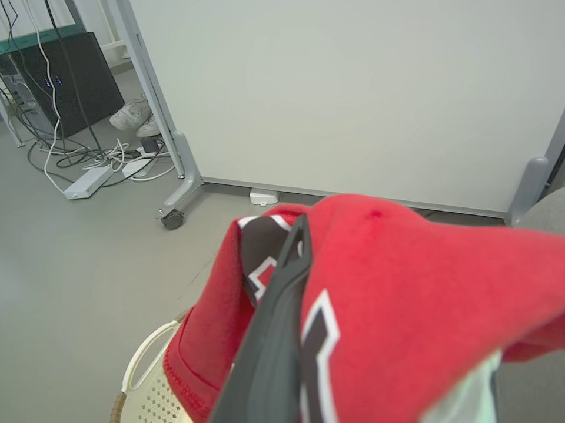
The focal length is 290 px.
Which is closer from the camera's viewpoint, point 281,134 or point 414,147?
point 414,147

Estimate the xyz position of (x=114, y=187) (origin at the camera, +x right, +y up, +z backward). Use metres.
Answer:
(-0.657, 0.096, -1.195)

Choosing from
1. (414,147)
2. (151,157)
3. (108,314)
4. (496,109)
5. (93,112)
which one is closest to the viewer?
(496,109)

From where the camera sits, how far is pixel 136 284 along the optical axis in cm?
77.8

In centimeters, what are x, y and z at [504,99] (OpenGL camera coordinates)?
(43.8, 22.4, -51.1)

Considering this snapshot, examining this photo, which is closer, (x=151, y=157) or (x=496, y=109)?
(x=496, y=109)

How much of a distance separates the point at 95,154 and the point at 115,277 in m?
0.90

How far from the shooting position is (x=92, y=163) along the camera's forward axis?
4.545 ft

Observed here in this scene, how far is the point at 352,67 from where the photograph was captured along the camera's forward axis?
595 millimetres

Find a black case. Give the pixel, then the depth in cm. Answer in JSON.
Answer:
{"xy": [73, 77], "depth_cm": 164.6}

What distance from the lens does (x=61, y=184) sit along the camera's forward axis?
1280mm

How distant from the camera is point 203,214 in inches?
37.92

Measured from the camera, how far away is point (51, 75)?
4.985 ft

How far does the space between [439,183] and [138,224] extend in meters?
0.91

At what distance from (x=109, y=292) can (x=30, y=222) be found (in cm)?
58.5

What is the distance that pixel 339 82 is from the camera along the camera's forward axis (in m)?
0.63

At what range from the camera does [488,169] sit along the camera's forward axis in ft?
1.99

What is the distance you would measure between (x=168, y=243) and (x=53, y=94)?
1.26m
